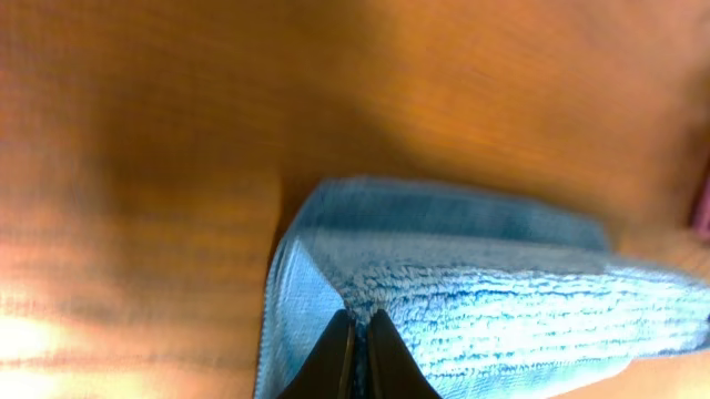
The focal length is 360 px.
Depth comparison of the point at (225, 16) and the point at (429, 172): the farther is the point at (429, 172).
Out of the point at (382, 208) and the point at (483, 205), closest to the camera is the point at (382, 208).
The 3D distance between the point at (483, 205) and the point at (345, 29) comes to 4.4 in.
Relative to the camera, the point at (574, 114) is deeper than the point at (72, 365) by 5.2 in.
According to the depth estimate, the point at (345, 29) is 5.7 in from the camera.
